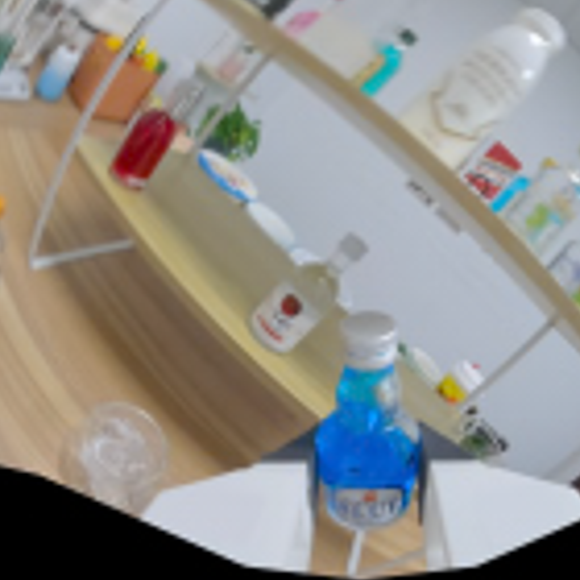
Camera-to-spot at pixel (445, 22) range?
~155.5 centimeters.

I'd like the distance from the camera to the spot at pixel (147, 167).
~27.4 centimeters.

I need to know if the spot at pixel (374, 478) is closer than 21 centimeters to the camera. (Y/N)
Y.

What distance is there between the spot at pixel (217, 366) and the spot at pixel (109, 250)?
~21.3 centimeters.

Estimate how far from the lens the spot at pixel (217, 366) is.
~45.0 centimeters.

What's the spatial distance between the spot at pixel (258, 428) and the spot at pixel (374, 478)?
~33.8 centimeters.

